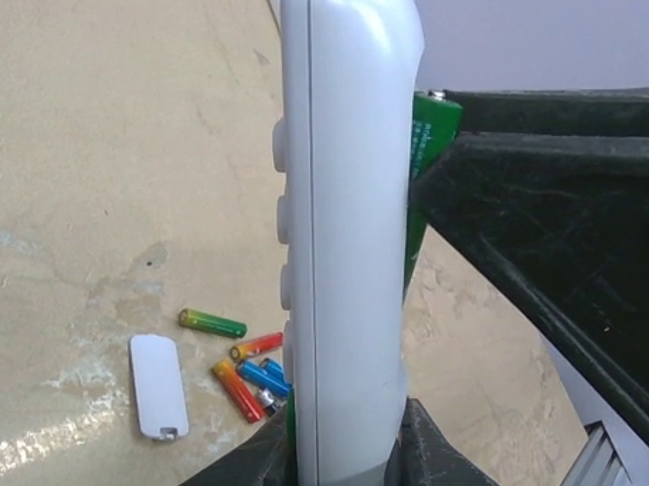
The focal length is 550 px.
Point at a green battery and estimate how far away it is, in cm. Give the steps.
Pixel: (190, 319)
Edge pixels: (179, 316), (246, 332)
Apparent span = sqrt((246 - 179)**2 + (332 - 316)**2) = 69 px
Real span ~ 4.5 cm
Depth = focal length * real span / apparent span = 550 * 4.5 / 69 = 35.9 cm
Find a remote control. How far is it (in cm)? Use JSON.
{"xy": [352, 30], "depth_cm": 7.4}
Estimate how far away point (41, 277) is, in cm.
28.1
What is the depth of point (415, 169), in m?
0.095
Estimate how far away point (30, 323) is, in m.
0.267
